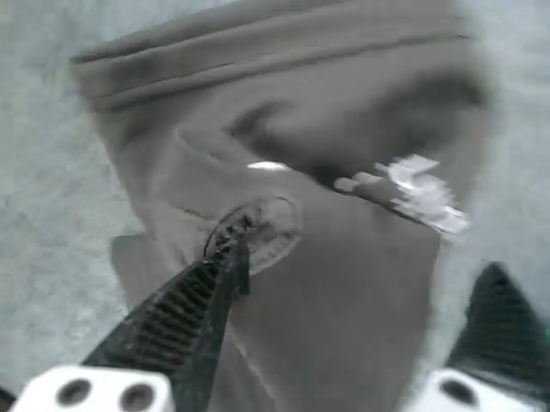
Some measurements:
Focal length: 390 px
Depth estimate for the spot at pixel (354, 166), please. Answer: approx. 15.7cm
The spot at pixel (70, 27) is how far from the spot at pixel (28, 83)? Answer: approx. 2.9cm
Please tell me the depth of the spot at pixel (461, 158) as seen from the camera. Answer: approx. 16.6cm
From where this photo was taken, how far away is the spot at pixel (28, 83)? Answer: approx. 15.3cm
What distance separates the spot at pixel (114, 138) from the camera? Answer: approx. 16.1cm
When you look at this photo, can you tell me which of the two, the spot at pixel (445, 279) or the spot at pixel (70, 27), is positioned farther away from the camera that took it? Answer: the spot at pixel (445, 279)
